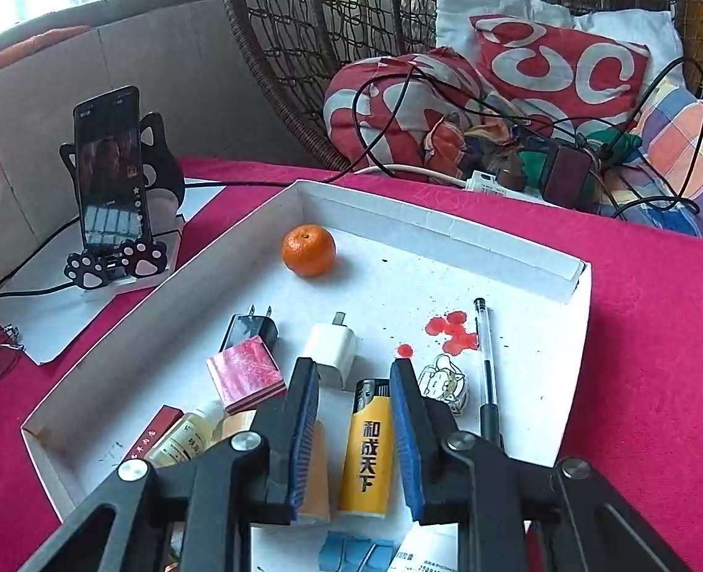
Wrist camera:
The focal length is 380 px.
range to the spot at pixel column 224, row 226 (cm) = 35.6
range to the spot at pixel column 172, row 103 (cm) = 51.0
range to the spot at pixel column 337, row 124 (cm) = 41.7
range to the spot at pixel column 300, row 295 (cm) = 27.9
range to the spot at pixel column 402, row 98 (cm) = 39.1
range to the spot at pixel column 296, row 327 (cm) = 25.7
